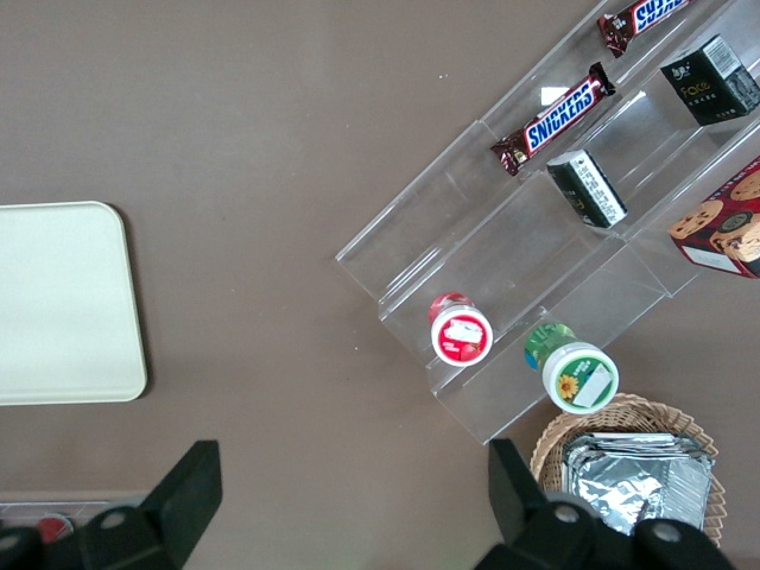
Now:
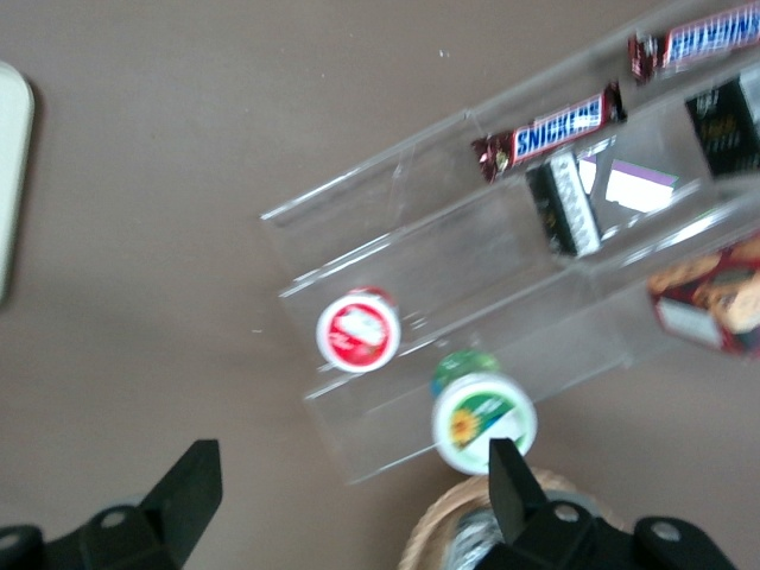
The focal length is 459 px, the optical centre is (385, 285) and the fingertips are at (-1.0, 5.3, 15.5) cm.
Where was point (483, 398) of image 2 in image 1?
[577, 362]
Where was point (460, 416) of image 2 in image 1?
[563, 379]
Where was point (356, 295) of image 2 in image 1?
[449, 306]
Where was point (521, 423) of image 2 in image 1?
[607, 372]
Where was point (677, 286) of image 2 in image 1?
[695, 232]
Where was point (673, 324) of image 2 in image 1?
[699, 260]
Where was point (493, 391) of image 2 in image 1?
[582, 355]
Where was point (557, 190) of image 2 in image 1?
[580, 181]
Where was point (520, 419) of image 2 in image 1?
[606, 369]
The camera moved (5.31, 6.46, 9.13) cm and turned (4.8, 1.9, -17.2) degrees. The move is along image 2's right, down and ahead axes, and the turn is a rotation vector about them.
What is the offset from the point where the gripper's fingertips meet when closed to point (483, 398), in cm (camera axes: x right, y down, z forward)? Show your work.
Same point in image 1: (577, 362)
Lens distortion: small
Without the rotation = (577, 362) rotated by (-4.8, -1.9, 17.2) degrees = (526, 453)
Disparity in y = 453 - 398 = 55 px
Pixels from centre = 453 - 285 = 168 px
Depth = (focal length · move down - pixels from centre · move ahead) / disparity = (459 · 6.46 - 168 · 9.13) / 55 = (2965.14 - 1533.84) / 55 = 1431.3 / 55 = 26.0 cm
Right of the camera = (x - centre x) · depth / focal length = (483 - 385) · 26.0 / 459 = 5.6 cm
Down from the camera = (y - centre y) · depth / focal length = (398 - 285) · 26.0 / 459 = 6.4 cm
From the fingertips = (right, down, depth) - fingertips = (5.6, 6.4, 26.0) - (-1.0, 5.3, 15.5) = (6.6, 1.1, 10.5) cm
Between the fingers? no
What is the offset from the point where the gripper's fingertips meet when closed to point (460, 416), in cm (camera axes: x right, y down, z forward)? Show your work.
Same point in image 1: (563, 379)
Lens distortion: small
Without the rotation = (563, 379) rotated by (-4.8, -1.9, 17.2) degrees = (508, 465)
Disparity in y = 465 - 416 = 49 px
Pixels from centre = 465 - 285 = 180 px
Depth = (focal length · move down - pixels from centre · move ahead) / disparity = (459 · 6.46 - 180 · 9.13) / 49 = (2965.14 - 1643.4) / 49 = 1321.74 / 49 = 27.0 cm
Right of the camera = (x - centre x) · depth / focal length = (460 - 385) · 27.0 / 459 = 4.4 cm
Down from the camera = (y - centre y) · depth / focal length = (416 - 285) · 27.0 / 459 = 7.7 cm
From the fingertips = (right, down, depth) - fingertips = (4.4, 7.7, 27.0) - (-1.0, 5.3, 15.5) = (5.4, 2.4, 11.5) cm
Between the fingers? no
